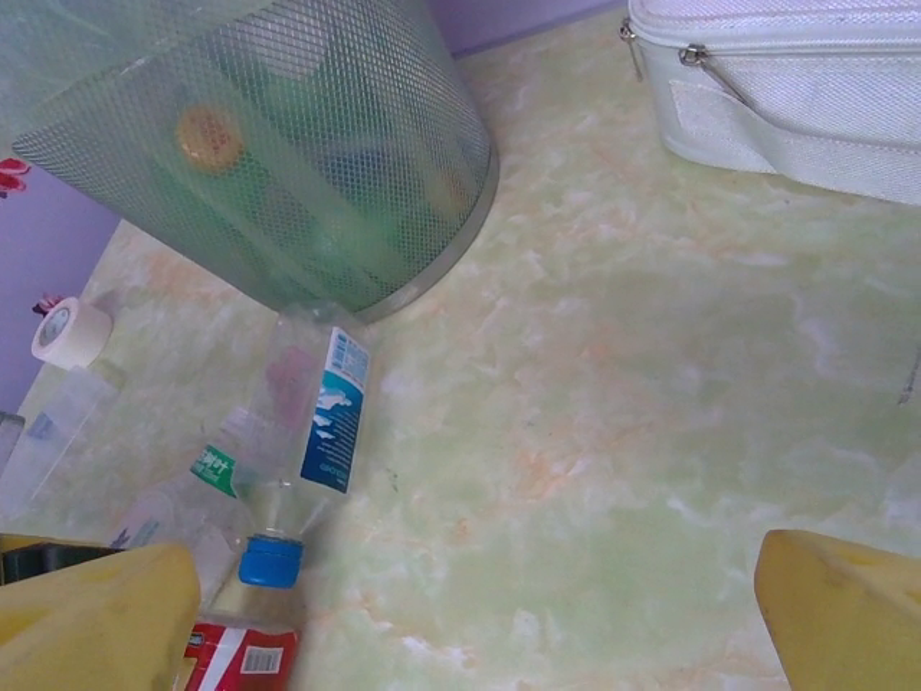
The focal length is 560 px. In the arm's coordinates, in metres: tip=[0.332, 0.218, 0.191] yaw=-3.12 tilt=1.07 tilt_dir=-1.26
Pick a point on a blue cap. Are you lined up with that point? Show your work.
Blue cap: pixel (271, 562)
Where the gripper would land if lowered vertically: (676, 642)
Error right in the picture ≈ -0.187 m
Error up in the picture ≈ 0.043 m
Picture right, in the arm's axes = (cos(yaw), sin(yaw)) = (cos(-3.12), sin(-3.12)) = (-1.000, -0.022)
Picture up, in the arm's axes = (-sin(yaw), cos(yaw)) = (0.022, -1.000)
Move = error right × picture right + error up × picture up = -0.187 × (-1.000, -0.022) + 0.043 × (0.022, -1.000) = (0.188, -0.039) m
Goal = tip + move = (0.332, 0.218) + (0.188, -0.039) = (0.520, 0.179) m
Length of the move = √(0.188² + (-0.039)²) = 0.192 m
Lined up (within 0.02 m)? 0.192 ≥ 0.02, so no
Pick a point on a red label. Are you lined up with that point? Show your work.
Red label: pixel (238, 654)
Where the gripper would land if lowered vertically: (676, 642)
Error right in the picture ≈ -0.191 m
Error up in the picture ≈ 0.001 m
Picture right, in the arm's axes = (cos(yaw), sin(yaw)) = (cos(-3.12), sin(-3.12)) = (-1.000, -0.022)
Picture up, in the arm's axes = (-sin(yaw), cos(yaw)) = (0.022, -1.000)
Move = error right × picture right + error up × picture up = -0.191 × (-1.000, -0.022) + 0.001 × (0.022, -1.000) = (0.191, 0.003) m
Goal = tip + move = (0.332, 0.218) + (0.191, 0.003) = (0.523, 0.221) m
Length of the move = √(0.191² + 0.003²) = 0.191 m
Lined up (within 0.02 m)? 0.191 ≥ 0.02, so no
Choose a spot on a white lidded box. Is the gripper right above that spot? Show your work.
White lidded box: pixel (777, 87)
Where the gripper would land if lowered vertically: (676, 642)
Error right in the picture ≈ 0.098 m
Error up in the picture ≈ 0.204 m
Picture right, in the arm's axes = (cos(yaw), sin(yaw)) = (cos(-3.12), sin(-3.12)) = (-1.000, -0.022)
Picture up, in the arm's axes = (-sin(yaw), cos(yaw)) = (0.022, -1.000)
Move = error right × picture right + error up × picture up = 0.098 × (-1.000, -0.022) + 0.204 × (0.022, -1.000) = (-0.094, -0.206) m
Goal = tip + move = (0.332, 0.218) + (-0.094, -0.206) = (0.238, 0.012) m
Length of the move = √((-0.094)² + (-0.206)²) = 0.226 m
Lined up (within 0.02 m)? 0.226 ≥ 0.02, so no
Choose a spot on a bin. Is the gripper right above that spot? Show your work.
Bin: pixel (288, 159)
Where the gripper would land if lowered vertically: (676, 642)
Error right in the picture ≈ -0.114 m
Error up in the picture ≈ 0.204 m
Picture right, in the arm's axes = (cos(yaw), sin(yaw)) = (cos(-3.12), sin(-3.12)) = (-1.000, -0.022)
Picture up, in the arm's axes = (-sin(yaw), cos(yaw)) = (0.022, -1.000)
Move = error right × picture right + error up × picture up = -0.114 × (-1.000, -0.022) + 0.204 × (0.022, -1.000) = (0.118, -0.201) m
Goal = tip + move = (0.332, 0.218) + (0.118, -0.201) = (0.450, 0.017) m
Length of the move = √(0.118² + (-0.201)²) = 0.233 m
Lined up (within 0.02 m)? 0.233 ≥ 0.02, so no
